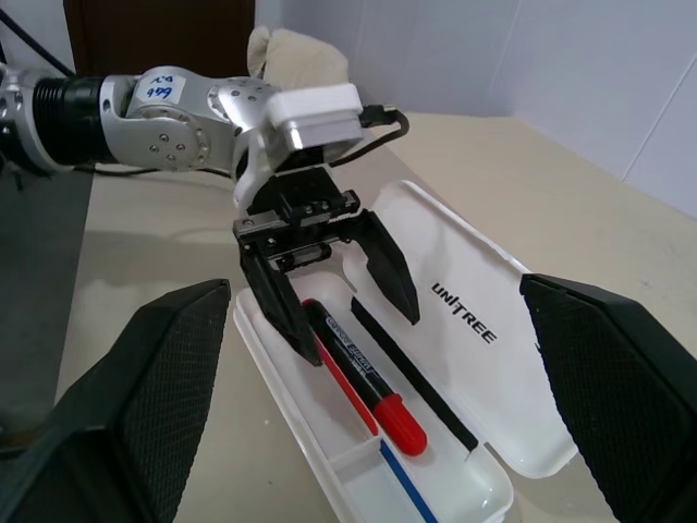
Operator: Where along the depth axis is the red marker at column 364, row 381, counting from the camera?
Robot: 26.2cm, roughly.
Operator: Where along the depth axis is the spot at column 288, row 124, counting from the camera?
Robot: 18.5cm, roughly.
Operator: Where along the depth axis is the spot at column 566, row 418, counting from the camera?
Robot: 8.2cm, roughly.
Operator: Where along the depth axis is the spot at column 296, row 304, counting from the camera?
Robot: 21.8cm, roughly.
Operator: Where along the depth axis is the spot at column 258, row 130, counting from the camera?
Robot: 22.1cm, roughly.
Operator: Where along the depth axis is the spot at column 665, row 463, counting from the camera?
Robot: 5.9cm, roughly.
